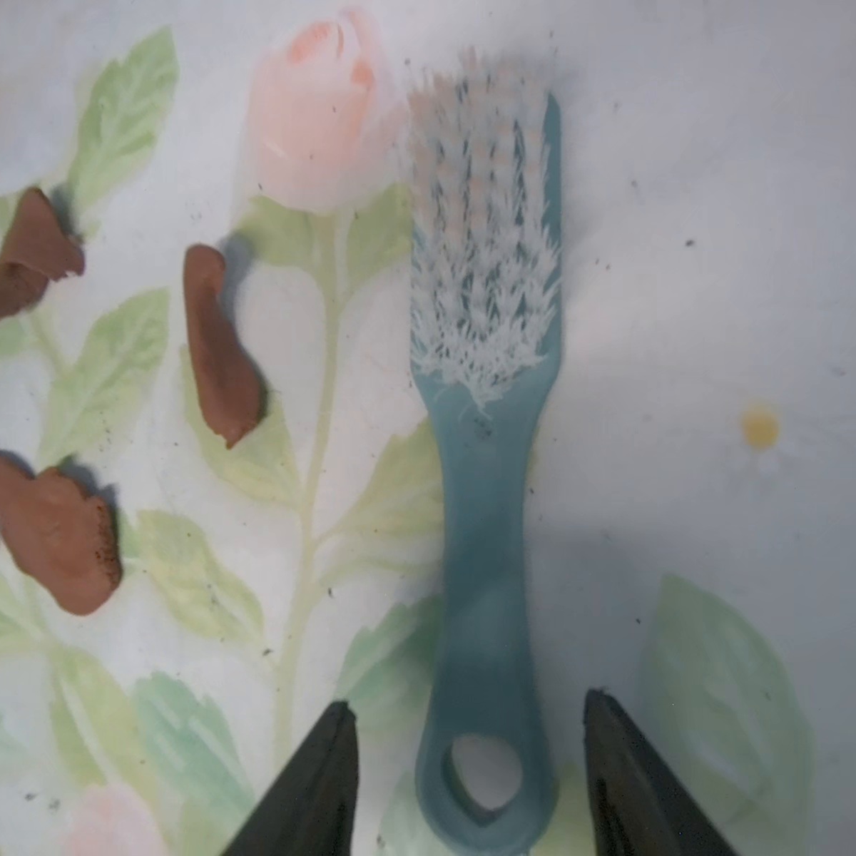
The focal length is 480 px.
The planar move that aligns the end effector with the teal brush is 6 millimetres right and 102 millimetres up.
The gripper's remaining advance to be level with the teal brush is 76 millimetres.
